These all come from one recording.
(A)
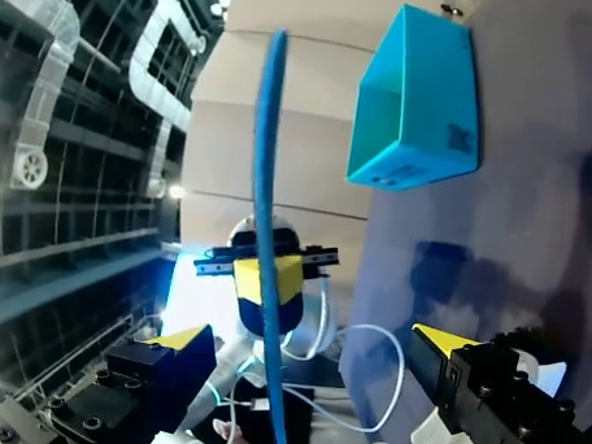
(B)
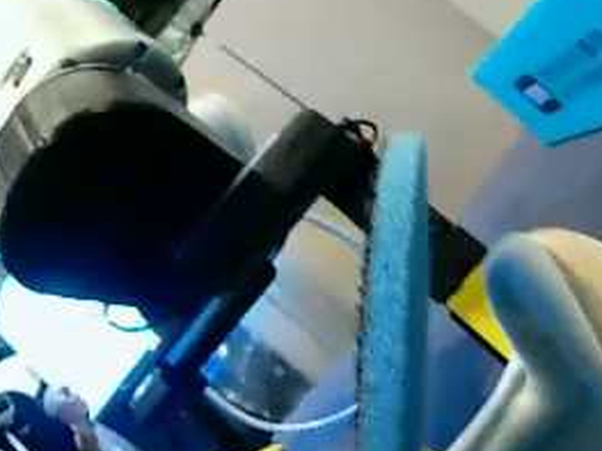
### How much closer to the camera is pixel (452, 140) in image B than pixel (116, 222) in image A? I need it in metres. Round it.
2.9

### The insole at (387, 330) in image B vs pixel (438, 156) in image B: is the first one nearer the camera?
Yes

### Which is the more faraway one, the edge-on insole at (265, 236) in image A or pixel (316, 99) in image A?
pixel (316, 99) in image A

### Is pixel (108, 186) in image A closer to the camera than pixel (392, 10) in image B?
No

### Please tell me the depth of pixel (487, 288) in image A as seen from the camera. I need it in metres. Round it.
0.3

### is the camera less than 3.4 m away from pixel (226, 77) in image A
Yes

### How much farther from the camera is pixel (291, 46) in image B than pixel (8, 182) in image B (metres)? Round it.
1.7

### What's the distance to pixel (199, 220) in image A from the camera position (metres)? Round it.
2.0

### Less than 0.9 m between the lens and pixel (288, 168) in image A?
No

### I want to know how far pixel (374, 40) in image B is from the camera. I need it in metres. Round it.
1.7

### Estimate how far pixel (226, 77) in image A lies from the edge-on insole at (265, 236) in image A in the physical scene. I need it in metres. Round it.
2.0

